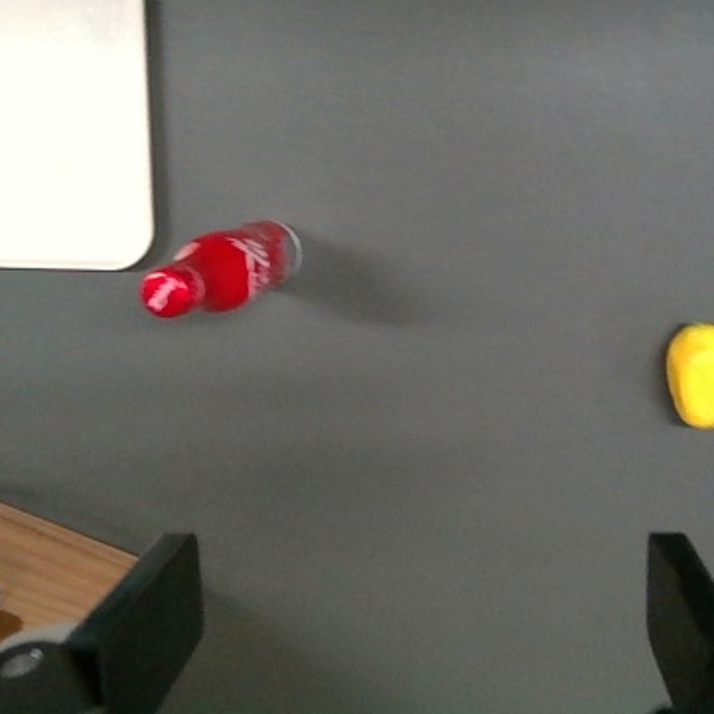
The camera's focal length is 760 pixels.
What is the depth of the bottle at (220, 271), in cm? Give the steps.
Actual size ≈ 4.8 cm
Edges: (208, 233), (232, 306)
Size in the image = √((232 − 208)² + (306 − 233)²) = 77 px
Depth = focal length × actual size / size in the image = 760 × 4.8 / 77 = 47.4 cm
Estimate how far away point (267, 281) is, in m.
0.52
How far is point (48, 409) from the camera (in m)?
0.62
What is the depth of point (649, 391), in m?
0.60
